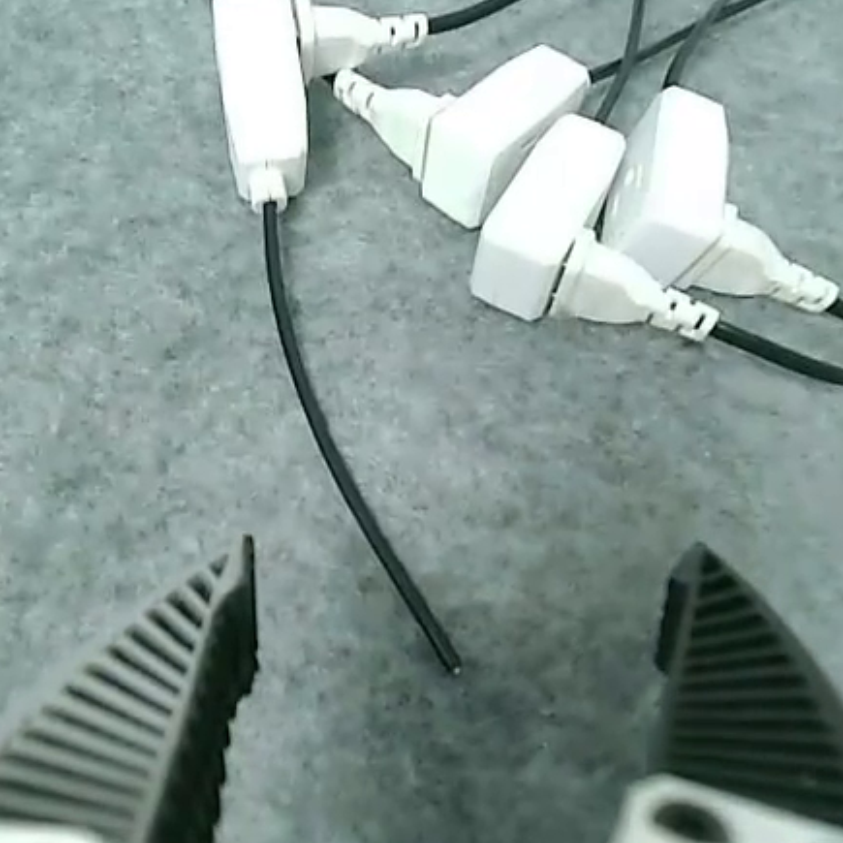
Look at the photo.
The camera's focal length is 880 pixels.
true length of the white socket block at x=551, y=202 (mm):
44
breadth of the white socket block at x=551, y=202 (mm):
18
